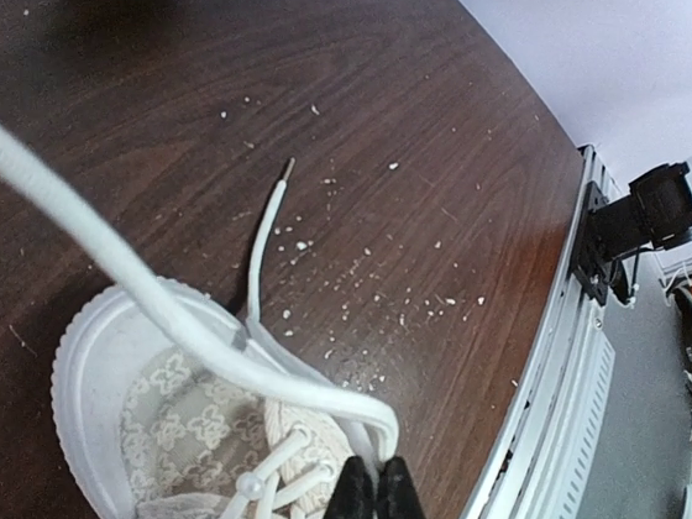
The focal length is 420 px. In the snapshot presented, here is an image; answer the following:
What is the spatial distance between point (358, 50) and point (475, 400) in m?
0.289

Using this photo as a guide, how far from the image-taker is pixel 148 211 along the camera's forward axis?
0.187 m

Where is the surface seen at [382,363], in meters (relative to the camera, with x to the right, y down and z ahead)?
(0.020, 0.059, 0.230)

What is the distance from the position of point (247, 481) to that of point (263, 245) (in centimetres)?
12.5

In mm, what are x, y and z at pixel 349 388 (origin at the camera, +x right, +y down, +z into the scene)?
(1, 68, 213)

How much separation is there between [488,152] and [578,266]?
0.499ft

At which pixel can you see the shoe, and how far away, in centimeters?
[163, 421], 12.2 centimeters

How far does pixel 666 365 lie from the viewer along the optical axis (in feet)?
1.590

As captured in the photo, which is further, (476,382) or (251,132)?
(476,382)

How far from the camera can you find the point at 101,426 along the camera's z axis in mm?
108

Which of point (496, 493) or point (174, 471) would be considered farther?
point (496, 493)

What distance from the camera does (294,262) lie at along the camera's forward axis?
22.2 centimetres

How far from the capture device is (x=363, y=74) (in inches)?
12.28

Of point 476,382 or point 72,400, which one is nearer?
point 72,400

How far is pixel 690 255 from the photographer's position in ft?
1.837

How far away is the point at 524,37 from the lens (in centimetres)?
50.9

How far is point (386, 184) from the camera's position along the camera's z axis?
281 mm

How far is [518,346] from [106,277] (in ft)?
0.929
